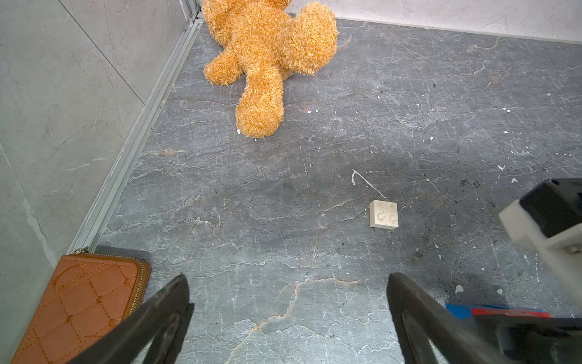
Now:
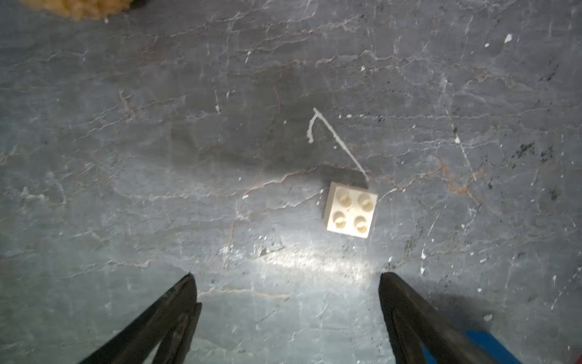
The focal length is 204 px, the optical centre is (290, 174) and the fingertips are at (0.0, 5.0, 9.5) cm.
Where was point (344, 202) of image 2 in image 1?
[382, 207]
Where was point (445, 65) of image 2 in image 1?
[408, 149]
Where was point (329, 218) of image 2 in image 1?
[374, 218]
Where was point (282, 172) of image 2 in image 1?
[342, 200]
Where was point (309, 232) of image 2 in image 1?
[363, 234]
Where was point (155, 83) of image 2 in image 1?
[275, 162]
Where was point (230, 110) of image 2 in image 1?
[312, 172]
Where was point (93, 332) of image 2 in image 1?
[219, 325]
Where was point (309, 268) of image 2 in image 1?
[368, 259]
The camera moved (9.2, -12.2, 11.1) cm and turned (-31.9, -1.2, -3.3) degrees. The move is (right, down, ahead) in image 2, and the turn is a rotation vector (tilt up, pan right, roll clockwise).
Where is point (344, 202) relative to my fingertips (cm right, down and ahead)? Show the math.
Match in image 1: (382, 207)
Lens distortion: small
Without the rotation = (382, 207) rotated by (31.9, 1.2, 3.3) degrees = (395, 95)
Disparity in y = 95 - 202 = -107 px
Pixels from centre = 95 - 174 = -79 px
Depth = (focal length * move down - pixels from centre * move ahead) / disparity = (204 * (-12.2) - (-79) * 11.1) / (-107) = (-2488.8 - (-876.9)) / (-107) = -1611.9 / (-107) = 15.1 cm
Right of the camera = (x - centre x) * depth / focal length = (344 - 290) * 15.1 / 204 = 4.0 cm
Down from the camera = (y - centre y) * depth / focal length = (202 - 174) * 15.1 / 204 = 2.1 cm
From the fingertips = (right, down, depth) - fingertips = (4.0, 2.1, 15.1) - (0.0, 5.0, 9.5) = (4.0, -2.9, 5.6) cm
Between the fingers? no
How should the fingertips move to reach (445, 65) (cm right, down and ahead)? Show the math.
Match in image 1: (408, 149)
Lens distortion: small
Without the rotation = (408, 149) rotated by (31.9, 1.2, 3.3) degrees = (452, 18)
Disparity in y = 18 - 65 = -47 px
Pixels from centre = 18 - 174 = -156 px
Depth = (focal length * move down - pixels from centre * move ahead) / disparity = (204 * (-12.2) - (-156) * 11.1) / (-47) = (-2488.8 - (-1731.6)) / (-47) = -757.2 / (-47) = 16.1 cm
Right of the camera ~ 12.3 cm
Down from the camera ~ -8.1 cm
From the fingertips = (right, down, depth) - fingertips = (12.3, -8.1, 16.1) - (0.0, 5.0, 9.5) = (12.3, -13.1, 6.6) cm
Between the fingers? no
